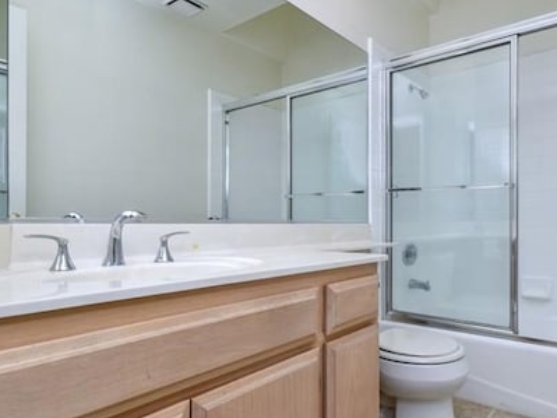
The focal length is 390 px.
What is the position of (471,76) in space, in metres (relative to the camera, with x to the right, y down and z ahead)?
(1.28, -0.87, 2.44)

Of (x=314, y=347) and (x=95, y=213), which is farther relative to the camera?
(x=95, y=213)

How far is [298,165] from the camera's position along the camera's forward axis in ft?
6.41

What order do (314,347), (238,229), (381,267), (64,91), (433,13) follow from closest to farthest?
(314,347)
(64,91)
(238,229)
(381,267)
(433,13)

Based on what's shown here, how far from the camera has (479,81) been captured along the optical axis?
2.41m

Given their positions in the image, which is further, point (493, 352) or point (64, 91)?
point (493, 352)

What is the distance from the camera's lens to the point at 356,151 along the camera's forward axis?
7.35 ft

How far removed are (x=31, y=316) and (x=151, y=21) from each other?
1.13 meters

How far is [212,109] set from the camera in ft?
5.03

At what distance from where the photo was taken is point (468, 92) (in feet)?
8.15

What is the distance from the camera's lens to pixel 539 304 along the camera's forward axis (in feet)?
7.59

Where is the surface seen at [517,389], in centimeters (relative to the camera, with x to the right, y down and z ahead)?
(112, 84, 167)

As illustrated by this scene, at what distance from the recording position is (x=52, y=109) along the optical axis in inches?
46.4

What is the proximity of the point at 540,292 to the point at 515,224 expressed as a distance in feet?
2.22

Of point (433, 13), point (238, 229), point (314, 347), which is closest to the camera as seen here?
point (314, 347)

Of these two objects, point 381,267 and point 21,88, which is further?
point 381,267

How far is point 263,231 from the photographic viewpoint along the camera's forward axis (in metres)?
1.64

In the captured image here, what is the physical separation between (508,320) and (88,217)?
2.11 m

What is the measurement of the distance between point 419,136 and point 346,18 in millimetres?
890

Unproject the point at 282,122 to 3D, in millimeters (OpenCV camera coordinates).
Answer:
(32, -406, 1866)

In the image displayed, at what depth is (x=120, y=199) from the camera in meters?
1.30

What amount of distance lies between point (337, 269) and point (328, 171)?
1097 millimetres

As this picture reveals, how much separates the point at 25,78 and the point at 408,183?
198 cm
